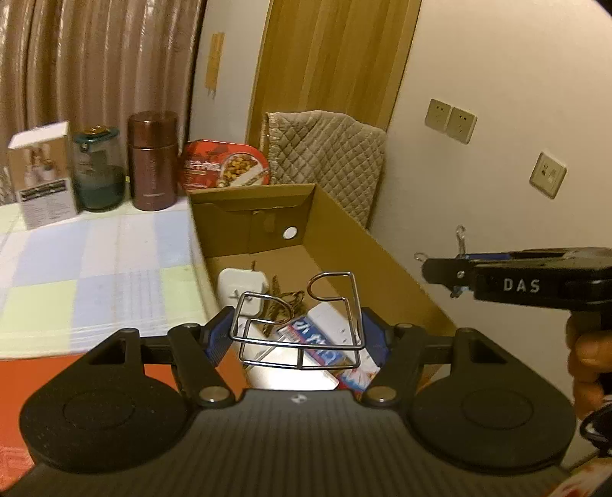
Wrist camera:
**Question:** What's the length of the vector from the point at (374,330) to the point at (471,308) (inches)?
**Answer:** ~31.6 inches

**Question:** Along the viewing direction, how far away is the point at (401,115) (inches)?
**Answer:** ~33.1 inches

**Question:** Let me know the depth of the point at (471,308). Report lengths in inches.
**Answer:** ~28.9 inches

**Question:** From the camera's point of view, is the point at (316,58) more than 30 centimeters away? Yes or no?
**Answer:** yes

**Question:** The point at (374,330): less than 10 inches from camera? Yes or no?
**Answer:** yes

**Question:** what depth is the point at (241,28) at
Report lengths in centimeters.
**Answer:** ~63.5 centimeters

